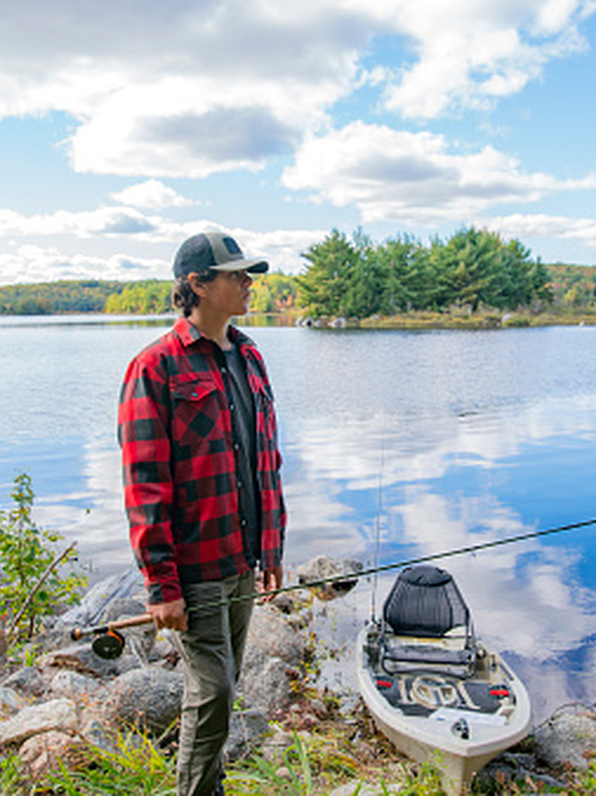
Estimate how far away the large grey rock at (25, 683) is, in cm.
530.5
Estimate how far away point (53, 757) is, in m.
3.822
